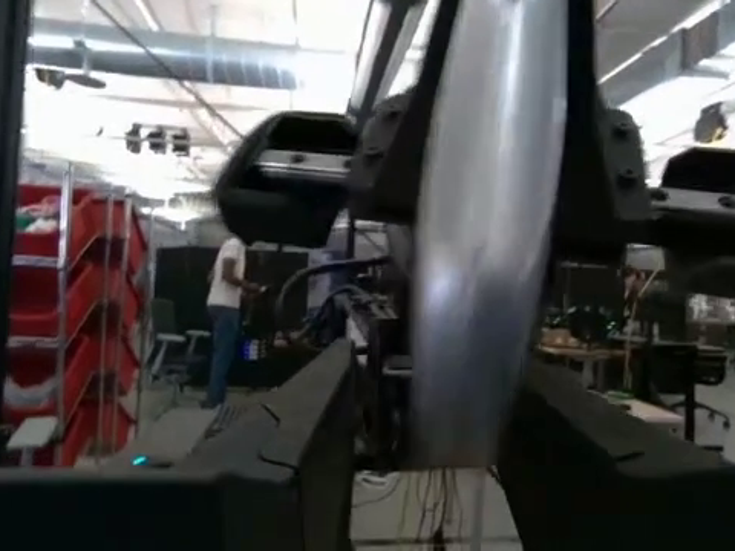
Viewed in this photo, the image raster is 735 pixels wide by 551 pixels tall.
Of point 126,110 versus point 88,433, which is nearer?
point 88,433

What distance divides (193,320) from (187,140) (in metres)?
1.764

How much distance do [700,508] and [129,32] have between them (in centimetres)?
372.3

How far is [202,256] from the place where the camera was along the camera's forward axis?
4.501 meters

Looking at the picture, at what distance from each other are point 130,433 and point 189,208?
7.996 feet

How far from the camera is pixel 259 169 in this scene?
0.592 ft

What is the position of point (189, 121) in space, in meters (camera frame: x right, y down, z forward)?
(-1.700, -1.467, 4.758)

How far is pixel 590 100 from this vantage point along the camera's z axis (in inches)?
4.92

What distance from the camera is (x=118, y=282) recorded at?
2540 millimetres

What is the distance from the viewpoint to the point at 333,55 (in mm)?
3249

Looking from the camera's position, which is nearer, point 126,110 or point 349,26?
point 349,26

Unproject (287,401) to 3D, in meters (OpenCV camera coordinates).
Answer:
(-0.012, 0.019, 0.076)

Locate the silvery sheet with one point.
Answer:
(486, 230)

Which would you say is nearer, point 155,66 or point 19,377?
point 19,377

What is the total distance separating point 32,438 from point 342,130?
1864 mm

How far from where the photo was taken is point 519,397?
0.265 feet

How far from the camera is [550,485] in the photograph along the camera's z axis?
0.240 feet

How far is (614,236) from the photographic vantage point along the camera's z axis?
136mm
